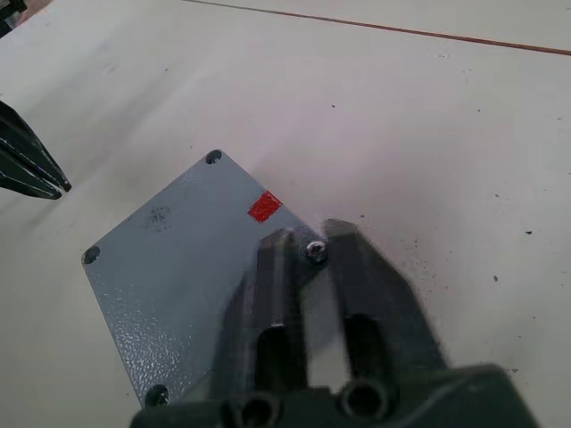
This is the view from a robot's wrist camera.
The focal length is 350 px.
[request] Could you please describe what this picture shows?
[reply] A dark gripper is positioned over a flat grey plate with a red mark near one edge, which lies on a pale, speckled surface.
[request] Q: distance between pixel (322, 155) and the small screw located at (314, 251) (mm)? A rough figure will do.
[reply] 104
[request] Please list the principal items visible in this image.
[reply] Grey plate, screw, red mark, gripper fingers, pale surface
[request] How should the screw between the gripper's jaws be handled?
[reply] It should be gripped gently and squarely so that it does not slip or tilt.
